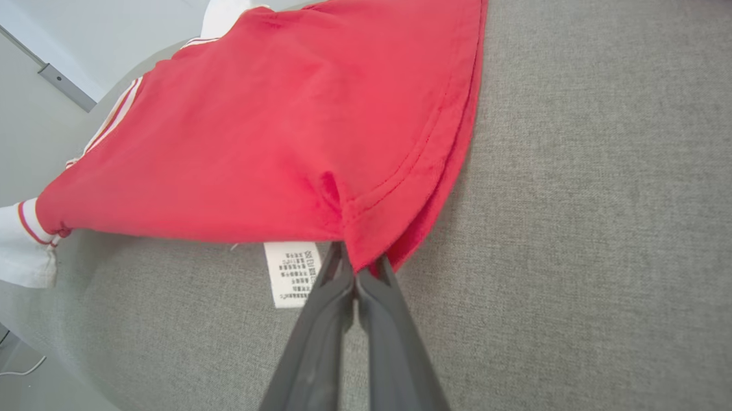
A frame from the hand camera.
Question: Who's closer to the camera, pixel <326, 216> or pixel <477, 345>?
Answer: pixel <477, 345>

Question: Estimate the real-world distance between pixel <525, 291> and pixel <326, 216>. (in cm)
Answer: 9.1 centimetres

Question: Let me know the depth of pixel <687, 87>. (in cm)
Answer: 13.1 centimetres

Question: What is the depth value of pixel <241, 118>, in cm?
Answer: 21.8 centimetres

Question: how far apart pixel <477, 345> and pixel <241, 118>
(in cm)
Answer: 19.6 centimetres

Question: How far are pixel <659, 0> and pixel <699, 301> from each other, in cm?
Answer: 15.7 centimetres

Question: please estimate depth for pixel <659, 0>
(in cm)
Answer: 15.8 centimetres

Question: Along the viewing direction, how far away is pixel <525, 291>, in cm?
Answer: 12.1 centimetres

